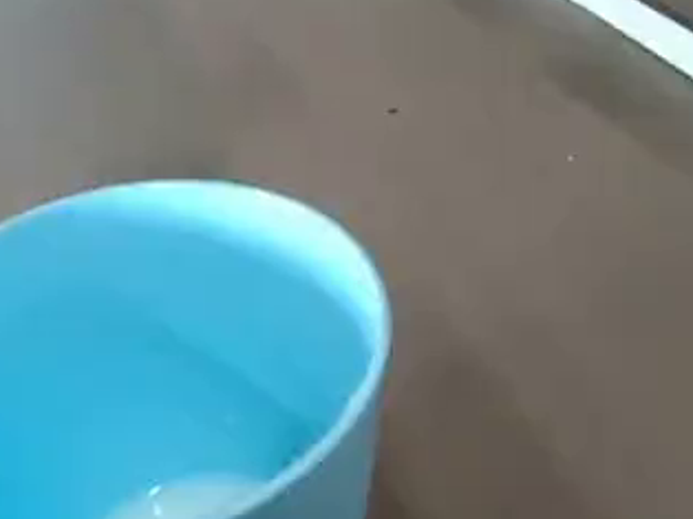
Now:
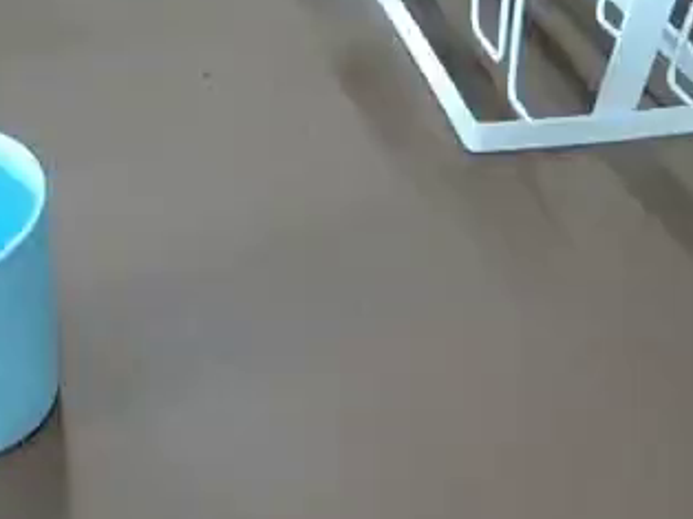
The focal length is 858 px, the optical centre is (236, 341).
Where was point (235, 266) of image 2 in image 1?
[547, 354]
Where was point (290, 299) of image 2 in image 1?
[656, 394]
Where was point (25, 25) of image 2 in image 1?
[139, 89]
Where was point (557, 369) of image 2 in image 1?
out of view
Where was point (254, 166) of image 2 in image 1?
[509, 213]
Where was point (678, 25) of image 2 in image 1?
out of view
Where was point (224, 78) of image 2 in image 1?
[415, 112]
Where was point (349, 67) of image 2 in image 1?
[574, 76]
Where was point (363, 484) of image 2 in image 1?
out of view
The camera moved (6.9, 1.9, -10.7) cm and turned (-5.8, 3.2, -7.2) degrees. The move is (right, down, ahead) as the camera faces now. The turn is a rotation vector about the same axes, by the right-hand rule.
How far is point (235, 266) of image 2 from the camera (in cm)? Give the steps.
In image 1: (547, 354)
Lens distortion: small
Corrected for the turn = (547, 354) rotated by (5.8, -3.2, 7.2) degrees = (496, 303)
Shift in x = 496 - 235 = 261 px
Pixels from centre = 496 - 236 = 260 px
Depth = (focal length · move right - pixels from centre · move ahead) / shift = (858 · 6.9 - 260 · (-10.7)) / 261 = (5920.2 - (-2782)) / 261 = 8702.2 / 261 = 33.3 cm
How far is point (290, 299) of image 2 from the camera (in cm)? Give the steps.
In image 1: (656, 394)
Lens distortion: small
Corrected for the turn = (656, 394) rotated by (5.8, -3.2, 7.2) degrees = (592, 355)
Shift in x = 592 - 290 = 302 px
Pixels from centre = 592 - 236 = 356 px
Depth = (focal length · move right - pixels from centre · move ahead) / shift = (858 · 6.9 - 356 · (-10.7)) / 302 = (5920.2 - (-3809.2)) / 302 = 9729.4 / 302 = 32.2 cm
